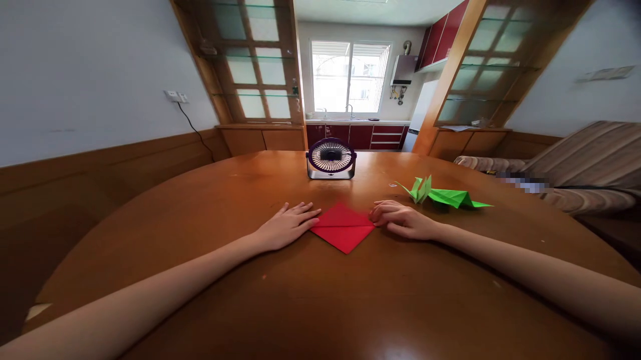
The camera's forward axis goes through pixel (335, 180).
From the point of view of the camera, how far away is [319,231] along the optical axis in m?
0.309

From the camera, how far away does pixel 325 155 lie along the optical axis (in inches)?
20.20

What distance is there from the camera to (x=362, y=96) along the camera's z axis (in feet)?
11.398

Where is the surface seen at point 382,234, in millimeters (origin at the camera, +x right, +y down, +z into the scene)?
(91, 138, 310)

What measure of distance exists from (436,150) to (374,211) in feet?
6.000

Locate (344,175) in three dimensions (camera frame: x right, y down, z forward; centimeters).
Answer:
(3.4, -2.9, 57.9)

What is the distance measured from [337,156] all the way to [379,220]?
307 millimetres

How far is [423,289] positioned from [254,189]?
464 mm

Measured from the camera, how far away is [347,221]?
336 mm

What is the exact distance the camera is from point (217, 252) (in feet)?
0.721

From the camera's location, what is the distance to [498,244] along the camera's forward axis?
0.792 feet

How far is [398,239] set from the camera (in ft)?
0.972

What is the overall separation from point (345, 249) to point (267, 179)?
15.77 inches

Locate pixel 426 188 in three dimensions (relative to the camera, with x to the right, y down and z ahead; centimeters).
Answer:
(22.1, 2.5, 38.9)

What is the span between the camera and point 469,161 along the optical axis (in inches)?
57.52

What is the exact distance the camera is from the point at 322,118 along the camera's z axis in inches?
121.11
